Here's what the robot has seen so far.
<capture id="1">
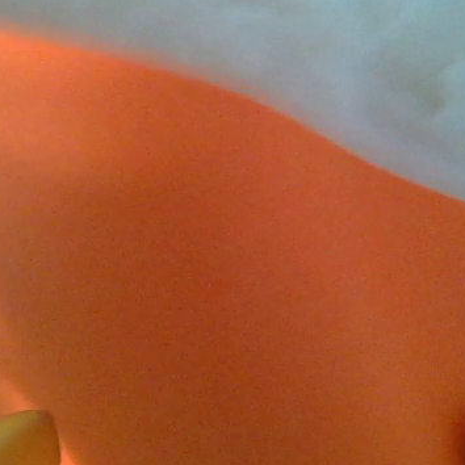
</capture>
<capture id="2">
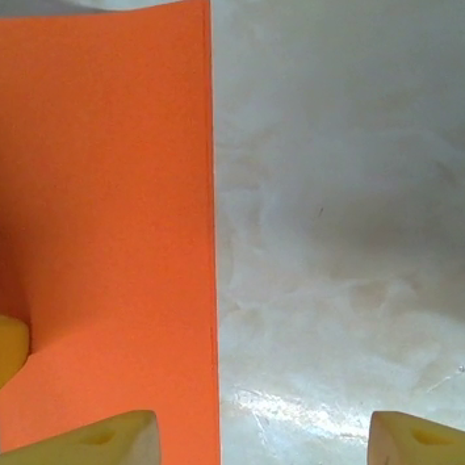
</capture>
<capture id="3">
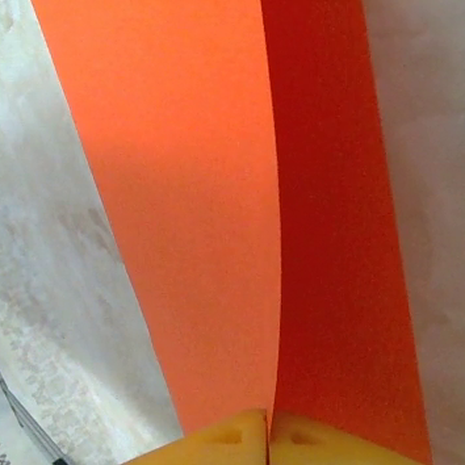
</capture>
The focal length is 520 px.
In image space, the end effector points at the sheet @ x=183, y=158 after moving up.
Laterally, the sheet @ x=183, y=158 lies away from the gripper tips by 1.9 cm left.
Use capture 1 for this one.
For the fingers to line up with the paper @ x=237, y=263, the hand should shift 0.5 cm left.
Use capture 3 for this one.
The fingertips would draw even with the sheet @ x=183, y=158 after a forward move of 4.8 cm.
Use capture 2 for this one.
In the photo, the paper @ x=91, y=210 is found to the left of the gripper.
